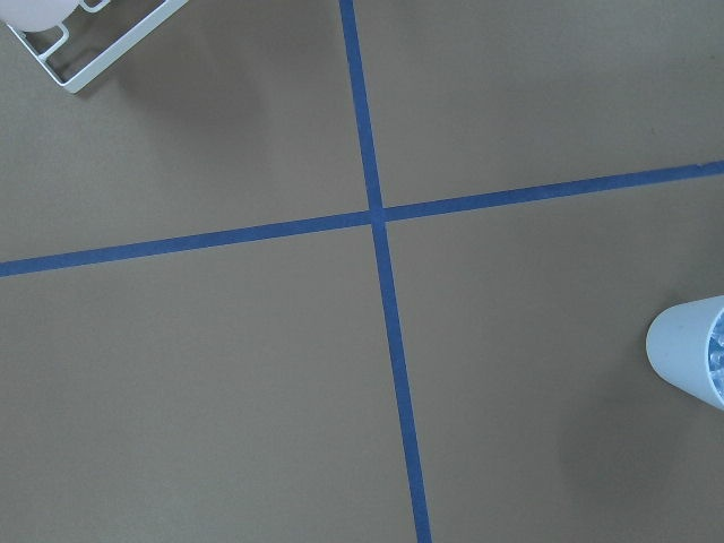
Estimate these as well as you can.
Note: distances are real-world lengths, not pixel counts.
> Now find how far pixel (278, 304) is from pixel (9, 104).
~24.5 centimetres
> How far away does pixel (605, 503) sit from the point where this was shot?
~36.9 centimetres
> I want to know how far pixel (359, 215) is from the camera.
~37.7 centimetres
> Need depth of pixel (278, 304) from the camera.
~37.5 centimetres
> How far does the camera sit from pixel (9, 104)?
~38.1 centimetres
> Can you tell how far pixel (137, 422) is from the camera?
~37.2 centimetres
> i need the depth for pixel (370, 204)
~37.7 centimetres
> Please estimate how far pixel (605, 503) lies from pixel (372, 480).
~16.5 centimetres
